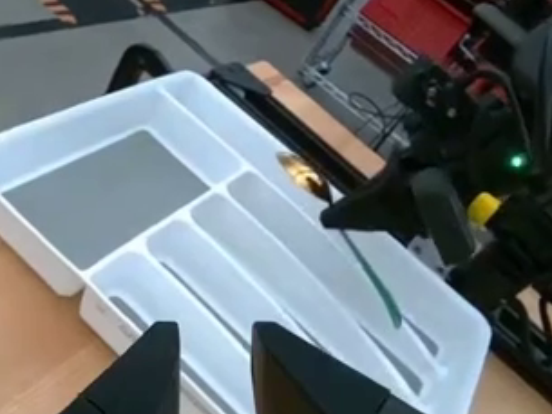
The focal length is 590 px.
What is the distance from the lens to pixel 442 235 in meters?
0.378

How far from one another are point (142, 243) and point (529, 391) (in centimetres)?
44.0

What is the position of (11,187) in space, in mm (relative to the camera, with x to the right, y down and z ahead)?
(-201, -16, 423)

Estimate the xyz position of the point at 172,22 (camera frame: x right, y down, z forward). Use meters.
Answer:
(-0.483, -0.850, 2.731)

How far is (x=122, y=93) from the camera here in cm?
52.3

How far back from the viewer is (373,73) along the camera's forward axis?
9.256 ft

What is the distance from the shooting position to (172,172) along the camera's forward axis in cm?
55.1

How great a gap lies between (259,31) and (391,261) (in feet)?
9.015

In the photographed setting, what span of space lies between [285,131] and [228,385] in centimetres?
38.0

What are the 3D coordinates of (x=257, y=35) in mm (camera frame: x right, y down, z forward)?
(-109, -878, 3121)

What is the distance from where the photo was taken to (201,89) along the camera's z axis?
0.608 metres

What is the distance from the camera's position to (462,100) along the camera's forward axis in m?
0.403

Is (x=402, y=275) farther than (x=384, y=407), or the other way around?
(x=402, y=275)

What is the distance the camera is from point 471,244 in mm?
375

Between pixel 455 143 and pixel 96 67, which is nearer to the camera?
pixel 455 143

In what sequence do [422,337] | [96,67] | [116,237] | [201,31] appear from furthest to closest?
[201,31], [96,67], [422,337], [116,237]

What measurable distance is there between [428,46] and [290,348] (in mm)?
2492

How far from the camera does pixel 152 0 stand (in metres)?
2.766

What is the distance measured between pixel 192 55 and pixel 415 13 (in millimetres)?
902

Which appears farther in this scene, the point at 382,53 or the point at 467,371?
the point at 382,53

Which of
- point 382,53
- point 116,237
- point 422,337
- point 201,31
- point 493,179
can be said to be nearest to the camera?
point 493,179

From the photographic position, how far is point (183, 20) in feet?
9.148

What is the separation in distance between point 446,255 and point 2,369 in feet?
0.919
